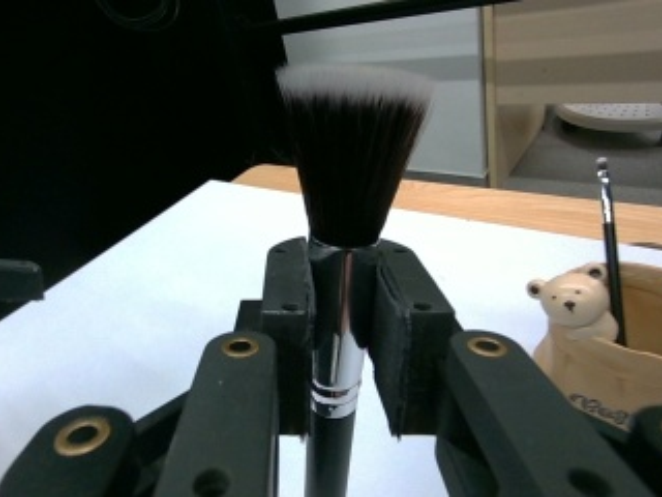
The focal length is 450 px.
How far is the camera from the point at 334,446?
126 mm

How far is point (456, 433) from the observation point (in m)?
0.073

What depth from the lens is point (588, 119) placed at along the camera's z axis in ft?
5.564

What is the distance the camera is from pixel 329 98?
77mm

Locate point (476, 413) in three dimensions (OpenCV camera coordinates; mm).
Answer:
(20, 22, 63)

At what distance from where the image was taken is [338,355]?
0.333 feet

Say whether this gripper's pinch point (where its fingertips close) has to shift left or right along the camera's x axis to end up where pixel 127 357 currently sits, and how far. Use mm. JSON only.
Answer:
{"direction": "left", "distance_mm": 185}

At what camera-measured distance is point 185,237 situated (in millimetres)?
557

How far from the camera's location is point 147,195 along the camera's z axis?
4.708ft

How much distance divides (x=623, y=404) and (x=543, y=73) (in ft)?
4.362

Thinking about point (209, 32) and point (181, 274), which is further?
point (209, 32)

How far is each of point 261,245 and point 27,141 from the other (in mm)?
953

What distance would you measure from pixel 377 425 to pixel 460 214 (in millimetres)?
280

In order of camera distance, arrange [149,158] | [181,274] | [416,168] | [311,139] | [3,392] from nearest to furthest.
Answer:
[311,139], [3,392], [181,274], [149,158], [416,168]

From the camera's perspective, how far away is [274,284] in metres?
0.085

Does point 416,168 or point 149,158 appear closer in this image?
point 149,158

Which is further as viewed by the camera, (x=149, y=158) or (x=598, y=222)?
(x=149, y=158)

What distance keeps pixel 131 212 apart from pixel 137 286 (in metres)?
1.009

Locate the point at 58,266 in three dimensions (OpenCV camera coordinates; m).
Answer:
(-0.767, 0.050, 1.210)

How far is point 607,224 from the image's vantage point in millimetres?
254

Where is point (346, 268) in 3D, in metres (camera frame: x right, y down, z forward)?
(0.003, 0.004, 0.092)

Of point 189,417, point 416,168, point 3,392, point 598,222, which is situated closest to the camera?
point 189,417

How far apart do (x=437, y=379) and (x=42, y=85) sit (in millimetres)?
1355

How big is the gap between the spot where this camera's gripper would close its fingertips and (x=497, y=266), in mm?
312

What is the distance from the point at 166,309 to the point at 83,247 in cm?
99.7

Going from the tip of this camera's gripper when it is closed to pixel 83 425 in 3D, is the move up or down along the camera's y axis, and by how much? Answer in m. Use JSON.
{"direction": "down", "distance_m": 0.017}

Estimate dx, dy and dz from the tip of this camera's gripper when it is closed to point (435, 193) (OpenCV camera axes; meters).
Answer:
(0.123, -0.072, 0.434)
